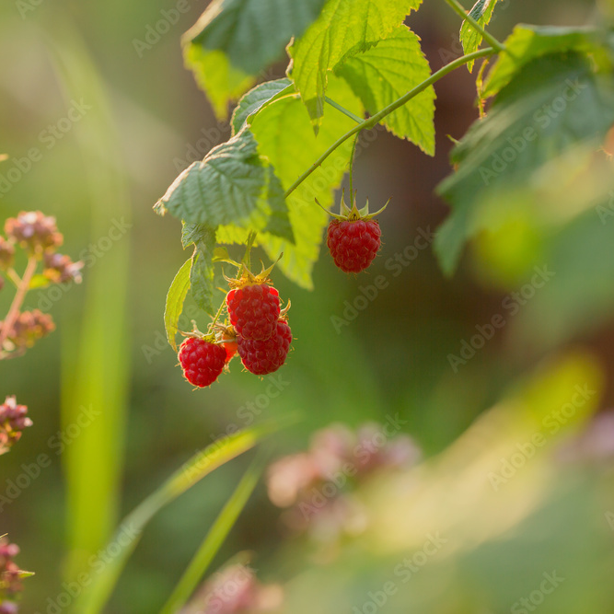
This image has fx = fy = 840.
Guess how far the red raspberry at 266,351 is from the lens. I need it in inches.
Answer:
Around 11 inches
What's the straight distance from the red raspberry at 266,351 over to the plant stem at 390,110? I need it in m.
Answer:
Around 0.09 metres
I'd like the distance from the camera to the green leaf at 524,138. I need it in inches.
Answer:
Around 8 inches
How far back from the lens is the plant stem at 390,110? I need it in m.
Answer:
Around 0.23 metres
